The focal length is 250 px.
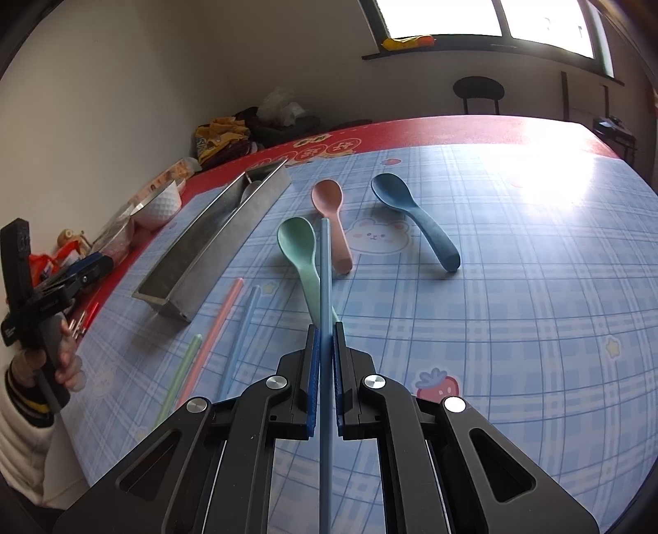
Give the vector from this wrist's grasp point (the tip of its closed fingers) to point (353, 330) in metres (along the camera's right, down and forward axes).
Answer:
(0.019, 0.002, 0.038)

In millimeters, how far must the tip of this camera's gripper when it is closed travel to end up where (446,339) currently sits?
74

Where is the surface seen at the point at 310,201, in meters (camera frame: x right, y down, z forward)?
(-0.018, -0.094, 0.322)

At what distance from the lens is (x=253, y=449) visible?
0.167ft

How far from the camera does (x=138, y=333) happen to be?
25.1 cm

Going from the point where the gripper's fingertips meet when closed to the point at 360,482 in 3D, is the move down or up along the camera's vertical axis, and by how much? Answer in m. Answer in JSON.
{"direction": "down", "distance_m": 0.071}

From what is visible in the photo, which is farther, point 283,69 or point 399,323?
point 283,69

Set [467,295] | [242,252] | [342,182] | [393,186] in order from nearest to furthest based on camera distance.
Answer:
[467,295] → [393,186] → [242,252] → [342,182]

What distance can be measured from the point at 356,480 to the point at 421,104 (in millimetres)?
1333

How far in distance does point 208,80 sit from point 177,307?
139.6 cm

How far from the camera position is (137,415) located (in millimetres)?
164

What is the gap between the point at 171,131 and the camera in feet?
2.790

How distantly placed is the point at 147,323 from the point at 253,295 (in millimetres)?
171

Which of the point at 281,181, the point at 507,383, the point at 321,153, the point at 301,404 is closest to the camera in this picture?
the point at 301,404

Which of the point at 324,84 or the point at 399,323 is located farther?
the point at 324,84

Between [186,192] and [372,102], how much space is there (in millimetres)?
958

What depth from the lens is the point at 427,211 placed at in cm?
23.0

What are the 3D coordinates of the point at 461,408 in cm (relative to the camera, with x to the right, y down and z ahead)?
(4.2, 4.1, 6.1)

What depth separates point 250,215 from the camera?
12.05 inches

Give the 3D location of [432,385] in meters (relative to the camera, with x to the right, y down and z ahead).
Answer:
(0.060, 0.063, 0.123)

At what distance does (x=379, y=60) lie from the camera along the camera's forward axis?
2.819ft

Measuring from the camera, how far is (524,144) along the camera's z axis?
270mm

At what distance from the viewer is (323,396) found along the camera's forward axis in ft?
0.359

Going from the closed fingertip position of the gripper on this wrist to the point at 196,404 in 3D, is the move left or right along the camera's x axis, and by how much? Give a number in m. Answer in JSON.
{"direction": "left", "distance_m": 0.041}

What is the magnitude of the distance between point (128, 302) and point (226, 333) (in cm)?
25.7

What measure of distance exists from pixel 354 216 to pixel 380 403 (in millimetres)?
217

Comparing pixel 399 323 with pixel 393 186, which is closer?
pixel 399 323
